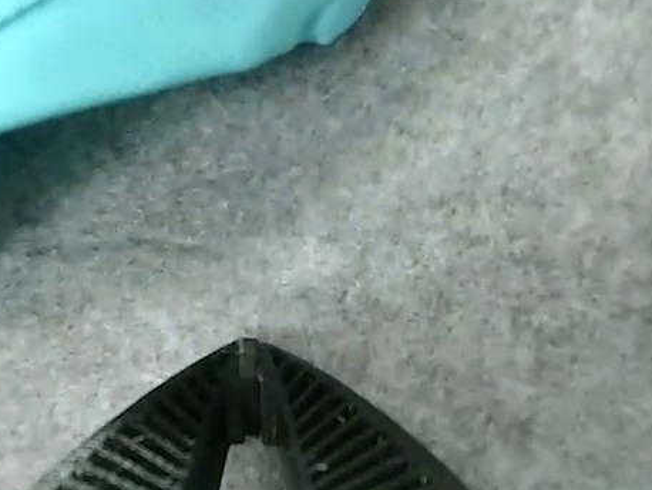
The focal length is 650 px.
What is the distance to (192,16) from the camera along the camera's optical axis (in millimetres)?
92

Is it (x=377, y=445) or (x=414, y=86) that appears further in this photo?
(x=414, y=86)

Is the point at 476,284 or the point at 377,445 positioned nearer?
the point at 377,445

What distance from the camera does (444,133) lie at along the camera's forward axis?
4.75 inches

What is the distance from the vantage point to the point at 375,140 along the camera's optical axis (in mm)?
122

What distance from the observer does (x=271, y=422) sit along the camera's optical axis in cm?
11.0

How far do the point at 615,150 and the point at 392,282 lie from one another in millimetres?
44

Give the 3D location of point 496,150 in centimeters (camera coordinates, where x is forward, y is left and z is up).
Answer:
(11.9, -3.0, 1.7)

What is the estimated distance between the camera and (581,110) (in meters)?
0.118

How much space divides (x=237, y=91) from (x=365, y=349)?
0.183 ft

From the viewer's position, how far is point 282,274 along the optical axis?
0.123 meters

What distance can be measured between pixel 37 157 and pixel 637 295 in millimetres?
117

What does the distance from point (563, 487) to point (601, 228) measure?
0.145 feet

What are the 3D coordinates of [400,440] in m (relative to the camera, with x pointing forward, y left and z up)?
(0.096, -0.011, -0.029)

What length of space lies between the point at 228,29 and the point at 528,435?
0.271ft

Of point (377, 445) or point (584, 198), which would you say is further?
point (584, 198)

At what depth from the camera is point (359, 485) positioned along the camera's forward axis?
8.8cm

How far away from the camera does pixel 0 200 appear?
13.3cm

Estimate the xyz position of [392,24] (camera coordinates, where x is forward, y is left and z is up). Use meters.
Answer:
(0.124, -0.012, 0.042)

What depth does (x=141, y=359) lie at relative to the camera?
125 millimetres

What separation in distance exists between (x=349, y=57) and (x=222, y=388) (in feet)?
0.216
